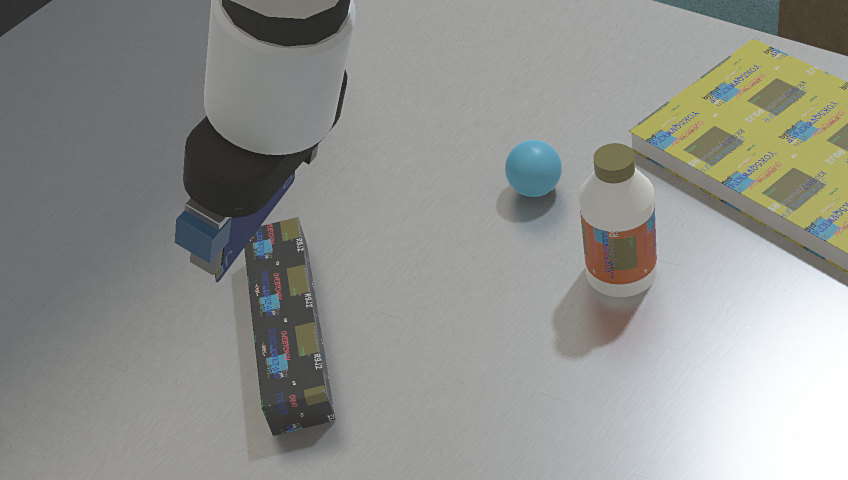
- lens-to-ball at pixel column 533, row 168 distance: 105 cm
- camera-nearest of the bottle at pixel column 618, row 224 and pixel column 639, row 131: the bottle at pixel column 618, row 224
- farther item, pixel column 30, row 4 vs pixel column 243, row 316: pixel column 30, row 4
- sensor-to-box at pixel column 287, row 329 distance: 97 cm
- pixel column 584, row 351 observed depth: 95 cm
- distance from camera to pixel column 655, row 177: 108 cm
